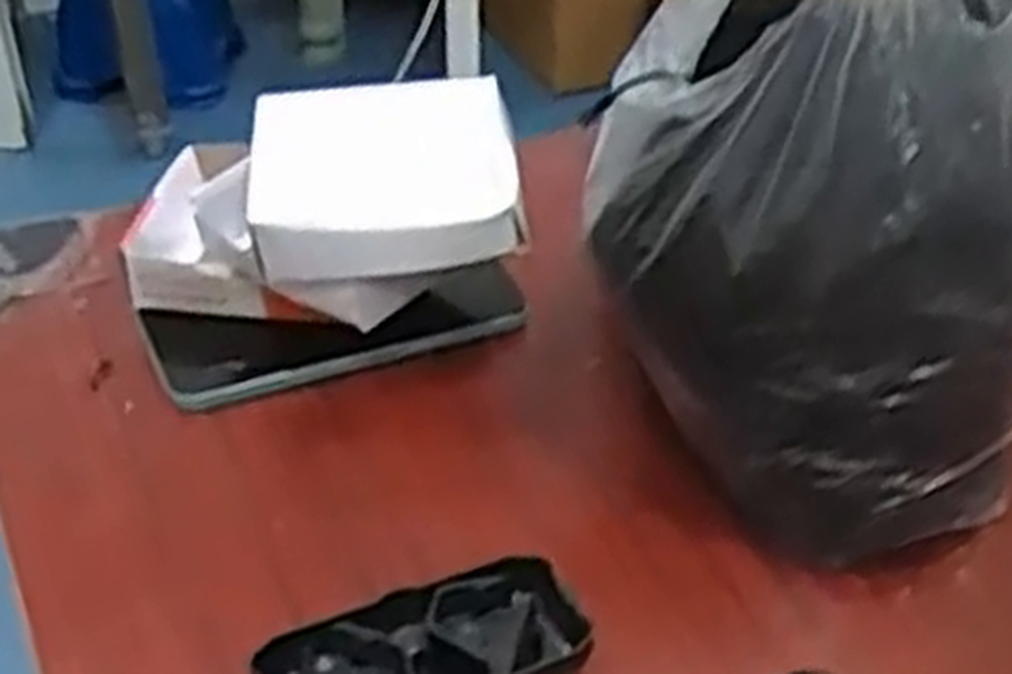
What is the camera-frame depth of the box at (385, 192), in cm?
59.5
